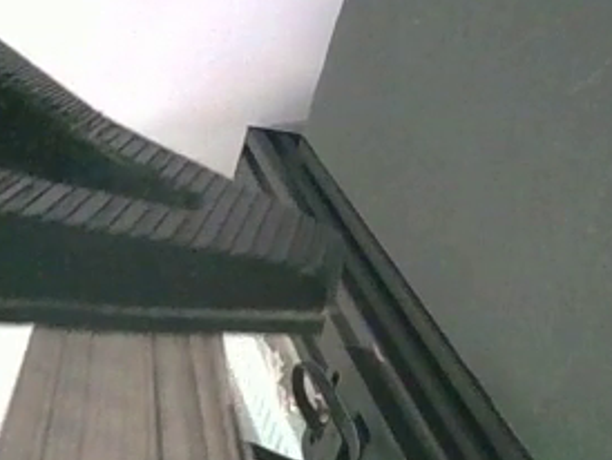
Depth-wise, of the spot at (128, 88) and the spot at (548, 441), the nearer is the spot at (548, 441).
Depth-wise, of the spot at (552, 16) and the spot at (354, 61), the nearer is the spot at (552, 16).
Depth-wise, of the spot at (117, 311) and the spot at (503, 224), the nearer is the spot at (117, 311).
